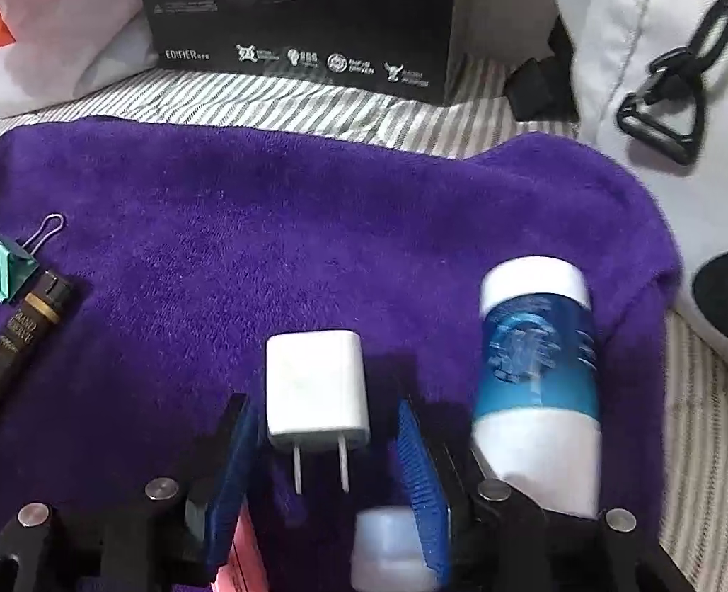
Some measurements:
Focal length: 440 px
Guess how far the spot at (429, 149) is from the lens.
Answer:
Approx. 8.4 inches.
How far is the spot at (76, 125) away from the spot at (226, 141)?
Answer:
Approx. 3.7 inches.
Roughly how far is the spot at (20, 493) from the spot at (429, 149) in the actual scene?
Answer:
Approx. 9.4 inches.
From where this photo was taken, how far away is the spot at (20, 493)?
Answer:
Approx. 4.3 inches.
Is it more than 2 inches from the camera to the spot at (123, 348)?
Answer:
Yes.
Quick one: depth of the spot at (666, 188)?
Answer:
Approx. 4.9 inches.
Along the viewing direction, how far away is the spot at (529, 213)?
Answer:
Approx. 5.7 inches.
